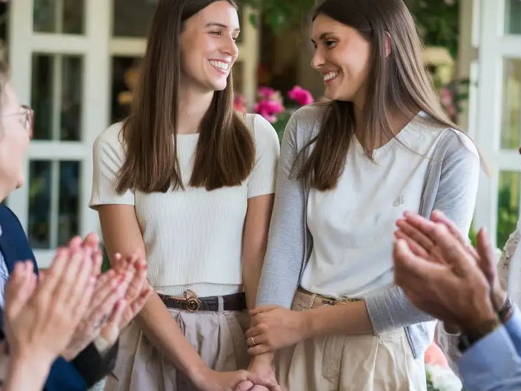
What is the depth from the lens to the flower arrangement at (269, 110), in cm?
392.2
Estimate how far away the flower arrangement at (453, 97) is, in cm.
630.1
